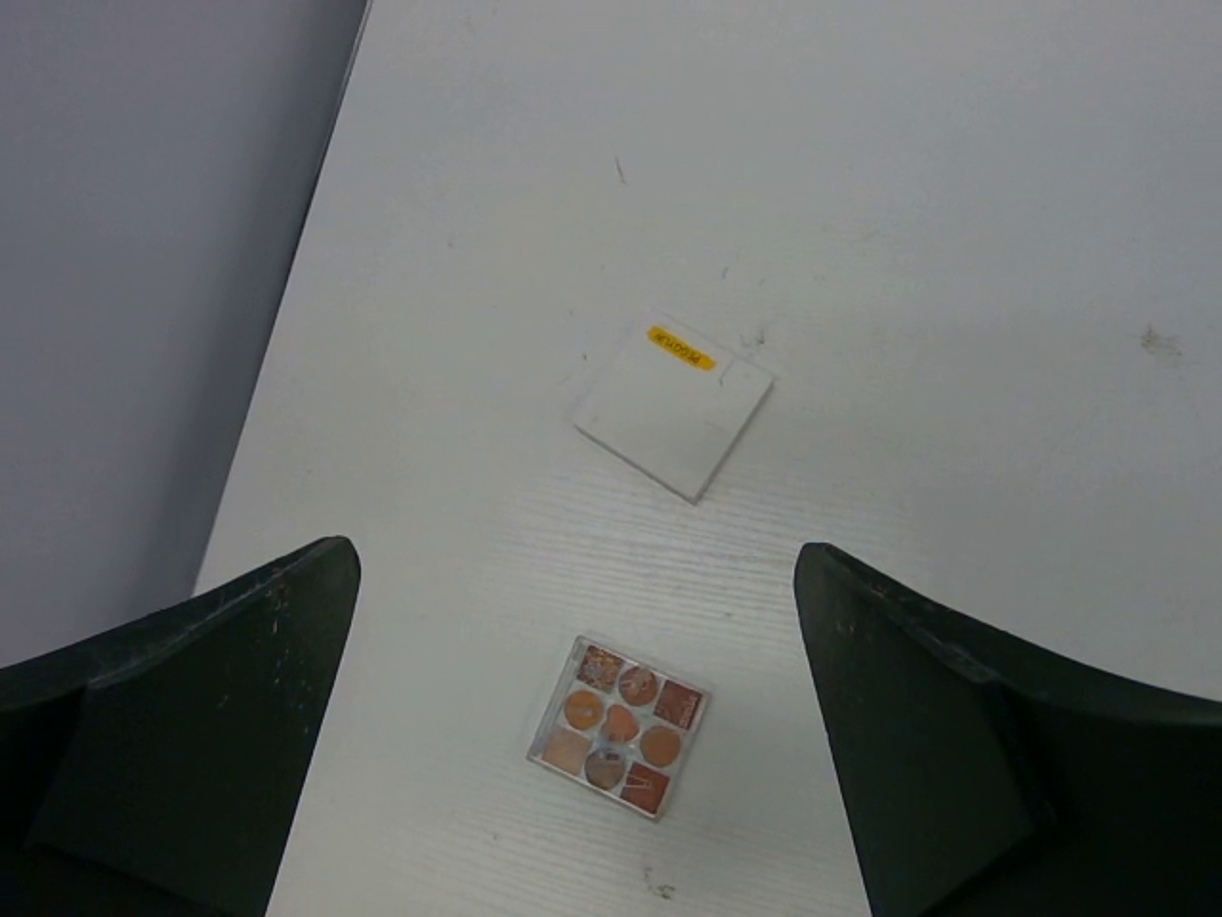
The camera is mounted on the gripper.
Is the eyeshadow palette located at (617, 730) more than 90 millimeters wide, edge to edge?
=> Nope
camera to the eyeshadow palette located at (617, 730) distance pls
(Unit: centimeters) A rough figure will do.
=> Approx. 36 centimeters
